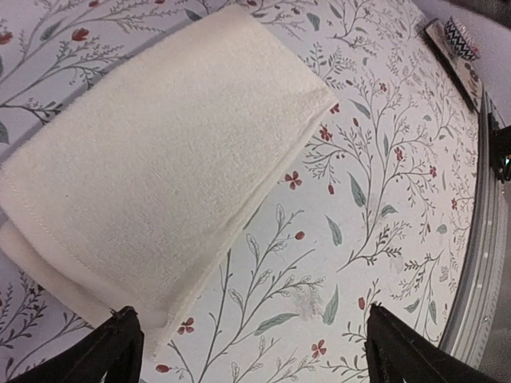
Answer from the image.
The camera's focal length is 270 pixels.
how far is the cream terry towel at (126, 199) in front of gripper along the direction its pointing
Roughly 64 millimeters.
The cream terry towel - right of the hand or not? (yes/no)
no
